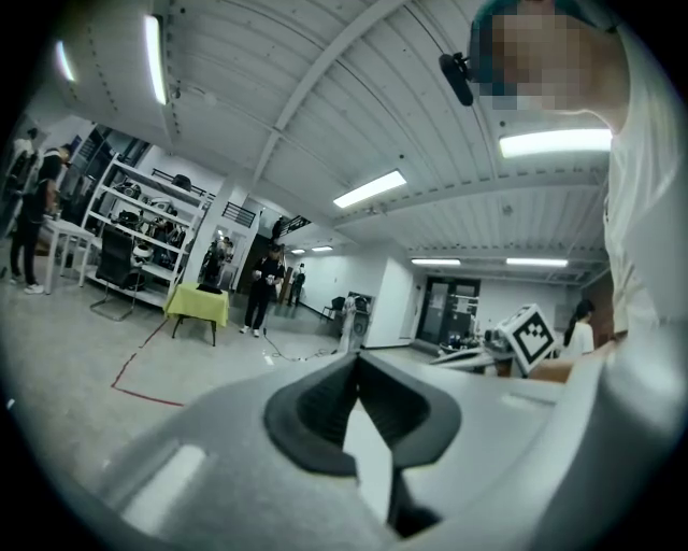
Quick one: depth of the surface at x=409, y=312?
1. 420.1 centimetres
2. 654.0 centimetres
2.
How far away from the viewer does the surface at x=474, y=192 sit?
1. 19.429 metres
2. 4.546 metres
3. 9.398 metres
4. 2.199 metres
4.
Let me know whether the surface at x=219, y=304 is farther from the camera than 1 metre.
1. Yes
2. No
1.
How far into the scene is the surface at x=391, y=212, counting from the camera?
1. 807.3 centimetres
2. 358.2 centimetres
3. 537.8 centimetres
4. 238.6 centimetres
2.
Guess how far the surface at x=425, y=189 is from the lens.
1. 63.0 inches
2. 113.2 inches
2.
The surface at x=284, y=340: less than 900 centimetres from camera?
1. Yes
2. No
1.
